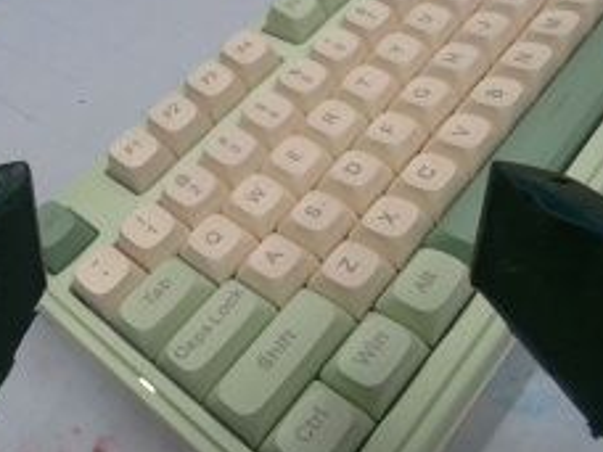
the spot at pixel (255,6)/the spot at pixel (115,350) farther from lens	The spot at pixel (255,6)
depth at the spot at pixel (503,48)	0.204 metres
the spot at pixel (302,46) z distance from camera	0.219 metres
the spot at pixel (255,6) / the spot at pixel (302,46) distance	0.090 metres
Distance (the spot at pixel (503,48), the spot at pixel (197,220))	0.119 metres
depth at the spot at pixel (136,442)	0.165 metres
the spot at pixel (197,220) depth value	0.174 metres
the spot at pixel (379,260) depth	0.155 metres
